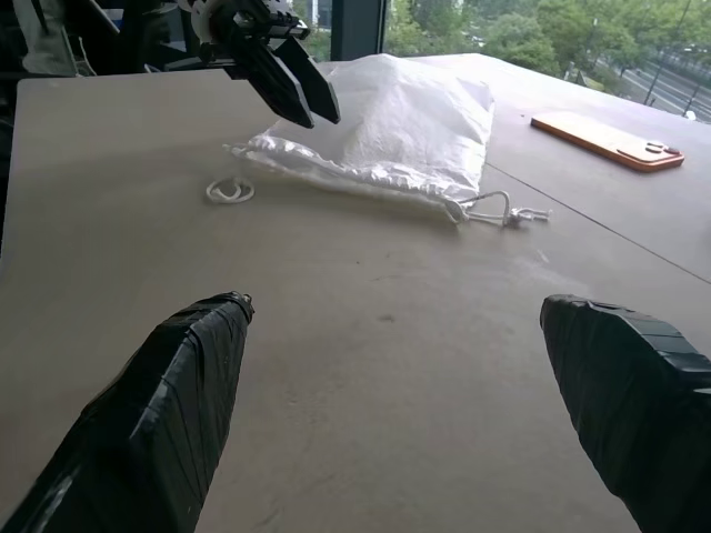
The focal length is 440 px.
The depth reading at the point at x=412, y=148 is 36.7 cm.
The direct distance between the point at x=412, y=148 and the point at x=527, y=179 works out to 10.3 cm.
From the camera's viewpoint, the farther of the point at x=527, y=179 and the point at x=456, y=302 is the point at x=527, y=179.
